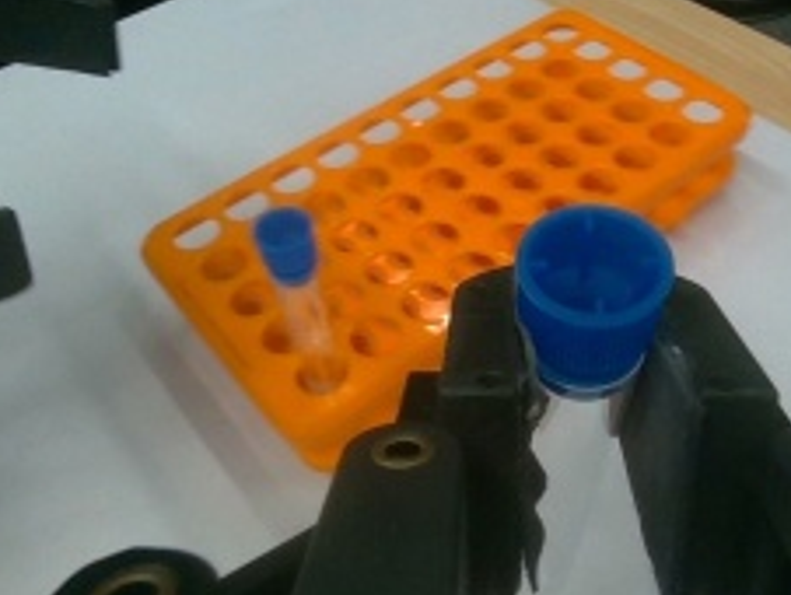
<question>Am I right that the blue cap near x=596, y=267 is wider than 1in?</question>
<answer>no</answer>
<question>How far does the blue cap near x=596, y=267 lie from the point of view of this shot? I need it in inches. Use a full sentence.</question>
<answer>In this image, the depth of the blue cap near x=596, y=267 is roughly 3.3in.</answer>
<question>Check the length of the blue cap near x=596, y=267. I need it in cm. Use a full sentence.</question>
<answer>Based on the photo, the length of the blue cap near x=596, y=267 is estimated at 2.1cm.</answer>
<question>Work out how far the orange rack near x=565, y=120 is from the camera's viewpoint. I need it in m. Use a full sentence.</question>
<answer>The orange rack near x=565, y=120 sits 0.350m from the camera.</answer>
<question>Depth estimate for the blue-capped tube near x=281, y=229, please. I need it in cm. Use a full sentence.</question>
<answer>The camera is separated from the blue-capped tube near x=281, y=229 by 20.3cm.</answer>
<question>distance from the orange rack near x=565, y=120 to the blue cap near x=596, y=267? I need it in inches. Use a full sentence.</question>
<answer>Going straight from the orange rack near x=565, y=120 to the blue cap near x=596, y=267 covers 10.9in.</answer>
